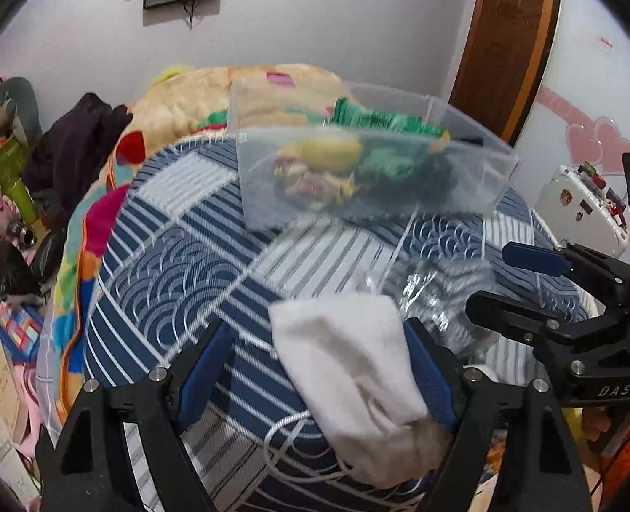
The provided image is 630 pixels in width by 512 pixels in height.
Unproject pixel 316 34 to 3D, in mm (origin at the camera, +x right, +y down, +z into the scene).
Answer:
(6, -1314, 1120)

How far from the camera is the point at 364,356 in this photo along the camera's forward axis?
10.4cm

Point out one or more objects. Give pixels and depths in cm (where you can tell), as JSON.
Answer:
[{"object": "wooden door", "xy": [505, 58]}, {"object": "blue patterned bedspread", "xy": [181, 252], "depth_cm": 15.4}, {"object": "white case", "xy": [581, 209]}, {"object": "colourful blanket", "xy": [215, 92], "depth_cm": 54.3}, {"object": "white sock", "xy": [358, 378], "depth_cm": 10.2}]

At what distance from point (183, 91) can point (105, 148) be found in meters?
0.256

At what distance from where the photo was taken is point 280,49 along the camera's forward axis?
1.128 meters

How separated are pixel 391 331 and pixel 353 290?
4.5cm

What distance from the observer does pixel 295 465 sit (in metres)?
0.086

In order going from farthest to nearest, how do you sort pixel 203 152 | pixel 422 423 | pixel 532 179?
1. pixel 532 179
2. pixel 203 152
3. pixel 422 423

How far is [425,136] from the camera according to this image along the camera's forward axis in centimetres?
14.7

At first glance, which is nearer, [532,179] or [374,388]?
[374,388]

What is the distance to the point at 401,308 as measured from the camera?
0.133 meters

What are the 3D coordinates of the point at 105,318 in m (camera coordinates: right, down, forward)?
(-0.130, 0.039, 0.117)

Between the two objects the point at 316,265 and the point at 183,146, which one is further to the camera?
the point at 183,146

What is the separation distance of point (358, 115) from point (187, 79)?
2.143 feet

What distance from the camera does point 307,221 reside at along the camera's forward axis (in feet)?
0.597

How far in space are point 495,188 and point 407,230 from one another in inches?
4.55

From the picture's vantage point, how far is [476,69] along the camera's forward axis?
4.438 ft

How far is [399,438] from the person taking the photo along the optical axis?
84 millimetres
